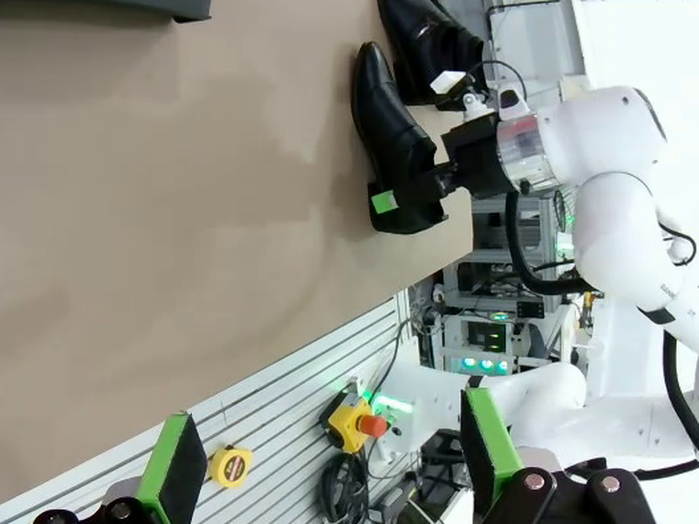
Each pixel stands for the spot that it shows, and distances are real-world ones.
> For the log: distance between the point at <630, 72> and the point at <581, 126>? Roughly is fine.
3.44 metres or so.
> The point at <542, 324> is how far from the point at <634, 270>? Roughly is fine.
Best guess: 2.35 metres.
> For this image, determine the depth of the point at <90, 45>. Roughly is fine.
Somewhere near 0.34 metres.
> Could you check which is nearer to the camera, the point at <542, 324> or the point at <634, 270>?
The point at <634, 270>, by the look of it.
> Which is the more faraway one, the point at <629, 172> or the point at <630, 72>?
The point at <630, 72> is deeper.
